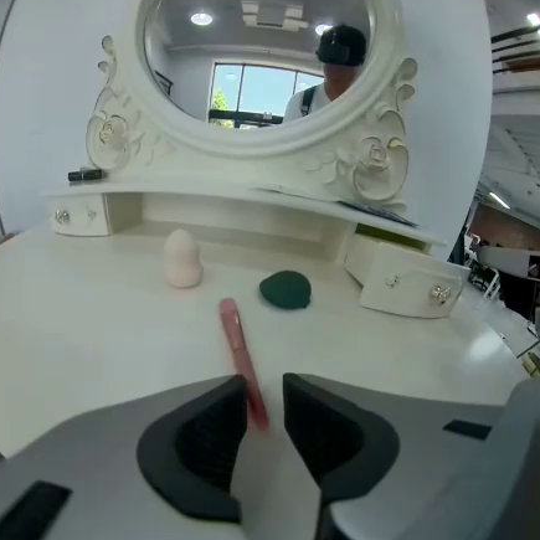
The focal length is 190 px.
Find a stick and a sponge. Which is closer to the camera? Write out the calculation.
Stick: at (240, 355), depth: about 12.4 cm
Sponge: at (184, 261), depth: about 17.2 cm
Comparison: 12.4 < 17.2
Answer: stick
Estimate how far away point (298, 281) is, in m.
0.200
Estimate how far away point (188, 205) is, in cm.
33.9
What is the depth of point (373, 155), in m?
0.260
